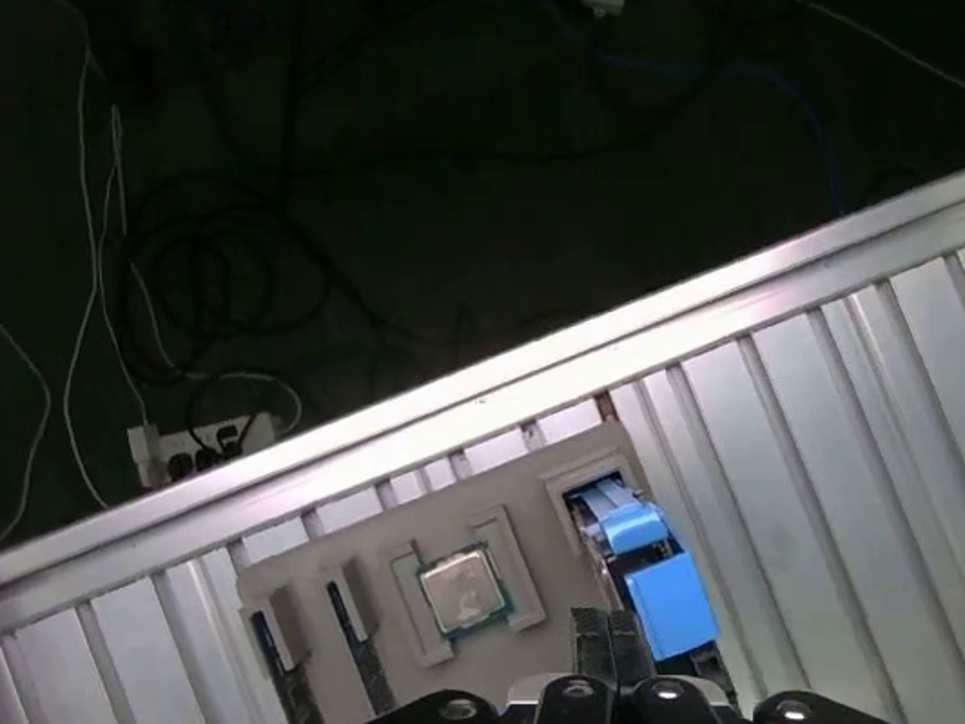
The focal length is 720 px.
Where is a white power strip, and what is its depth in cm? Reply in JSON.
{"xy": [151, 447], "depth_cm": 114.7}
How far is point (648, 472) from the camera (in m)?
0.36
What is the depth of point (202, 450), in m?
1.15
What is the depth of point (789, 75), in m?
1.24
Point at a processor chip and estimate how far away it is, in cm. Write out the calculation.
Position in the image: (461, 583)
Opposite edges: (449, 557), (477, 624)
Apparent size = √((477 − 449)² + (624 − 557)²) = 73 px
Actual size ≈ 3.5 cm
Distance = focal length × actual size ÷ apparent size = 720 × 3.5 ÷ 73 = 34.5 cm
